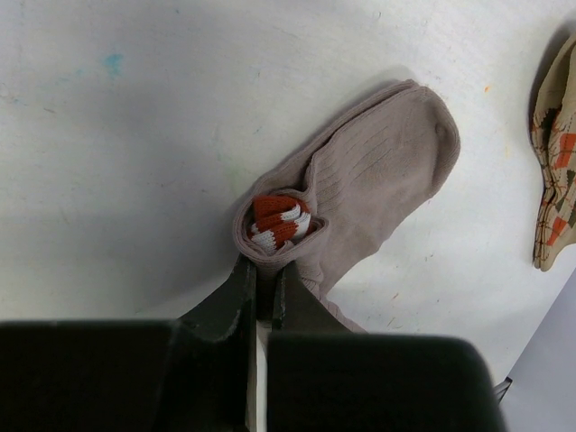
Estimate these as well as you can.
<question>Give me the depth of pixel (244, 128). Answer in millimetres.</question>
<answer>Looks like 134 mm.</answer>
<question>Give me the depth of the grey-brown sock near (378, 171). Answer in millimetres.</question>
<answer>Looks like 179 mm.</answer>
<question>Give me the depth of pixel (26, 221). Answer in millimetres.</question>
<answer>Looks like 106 mm.</answer>
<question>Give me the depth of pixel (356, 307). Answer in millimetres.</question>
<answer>Looks like 237 mm.</answer>
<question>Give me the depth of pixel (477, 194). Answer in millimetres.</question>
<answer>Looks like 266 mm.</answer>
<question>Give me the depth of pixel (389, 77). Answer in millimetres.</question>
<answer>Looks like 165 mm.</answer>
